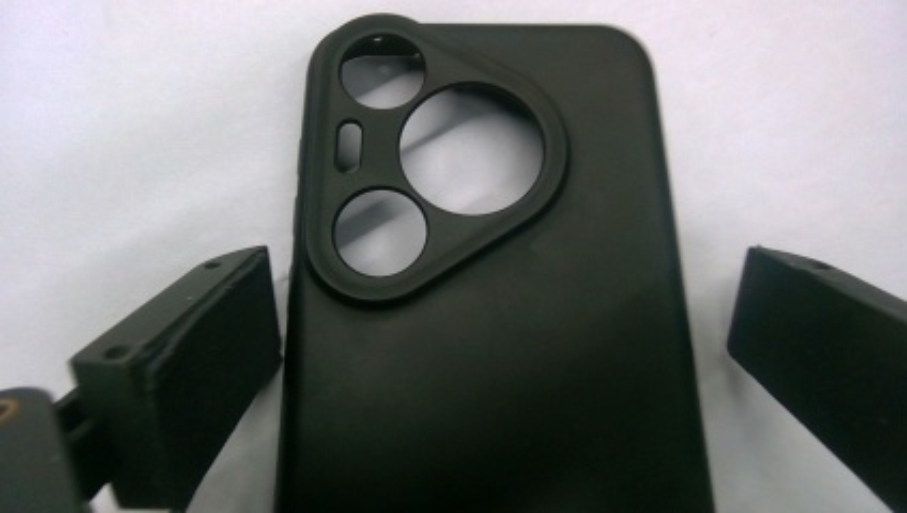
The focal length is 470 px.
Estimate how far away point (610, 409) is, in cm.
8.8
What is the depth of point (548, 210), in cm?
9.3
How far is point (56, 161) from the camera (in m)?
0.108
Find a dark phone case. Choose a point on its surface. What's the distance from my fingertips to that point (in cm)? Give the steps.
Where the fingertips would meet: at (495, 265), depth ≈ 11.2 cm
Dark phone case: at (488, 387), depth ≈ 8.1 cm
Forward = object depth - fingertip depth = 8.1 - 11.2 = -3.1 cm
Right of the fingertips ≈ -0.4 cm
Down from the fingertips ≈ 2.1 cm
Total distance = sqrt(forward^2 + right^2 + down^2) = sqrt((-3.1)^2 + (-0.4)^2 + 2.1^2) = 3.8 cm
